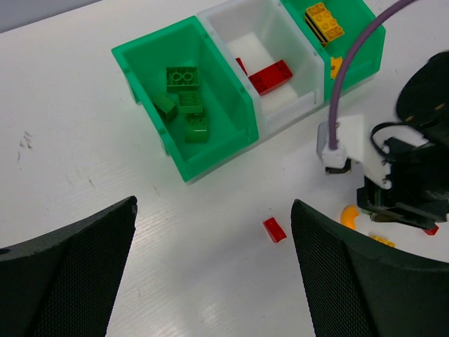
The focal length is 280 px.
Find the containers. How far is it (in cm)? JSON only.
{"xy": [217, 154], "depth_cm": 36.3}
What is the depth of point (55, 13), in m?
0.416
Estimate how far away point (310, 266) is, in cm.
11.4
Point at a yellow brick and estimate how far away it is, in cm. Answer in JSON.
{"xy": [324, 20], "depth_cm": 41.9}
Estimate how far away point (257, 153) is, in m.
0.411
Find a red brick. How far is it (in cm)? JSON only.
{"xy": [270, 76], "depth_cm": 41.8}
